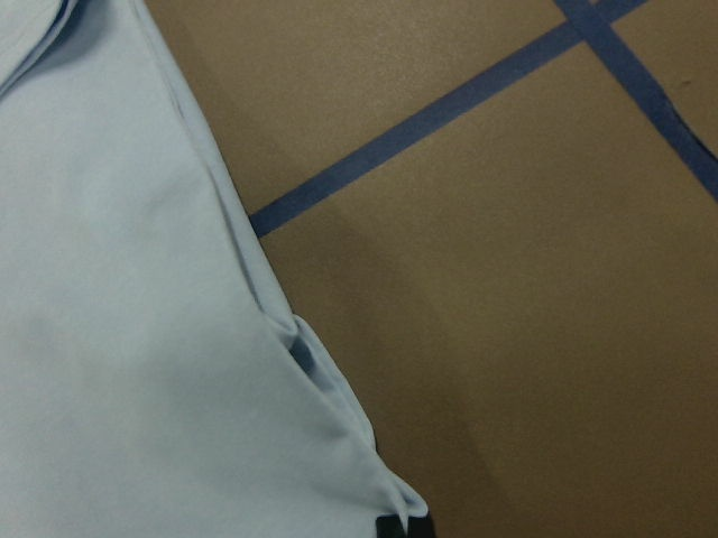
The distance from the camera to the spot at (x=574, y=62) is 18.4 cm.
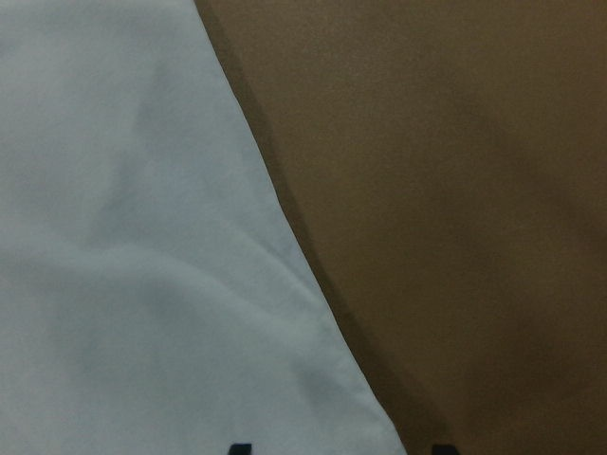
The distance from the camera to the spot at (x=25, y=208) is 21.4 cm.
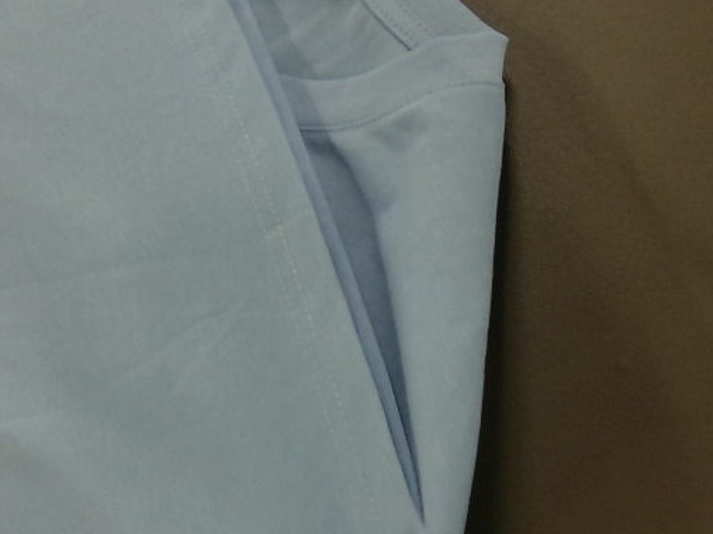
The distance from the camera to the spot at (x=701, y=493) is 18.6 cm.
